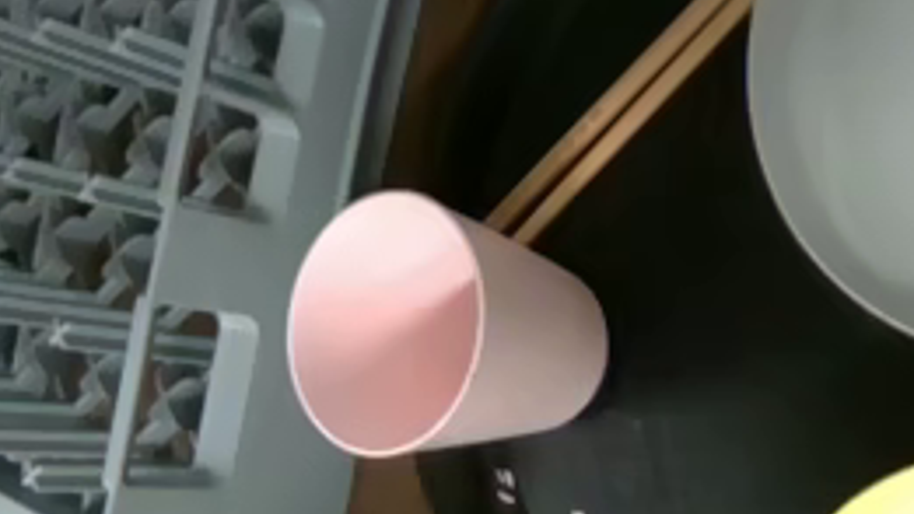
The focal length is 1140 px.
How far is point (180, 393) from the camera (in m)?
0.40
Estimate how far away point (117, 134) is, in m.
0.54
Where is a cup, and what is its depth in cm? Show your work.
Position in the image: (446, 326)
Edges: (298, 280), (571, 416)
Apparent span = sqrt((571 - 298)^2 + (416 - 280)^2) = 305 px
Physical span: about 9.6 cm
Depth = focal length * physical span / apparent span = 1140 * 9.6 / 305 = 35.9 cm
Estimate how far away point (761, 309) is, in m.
0.36
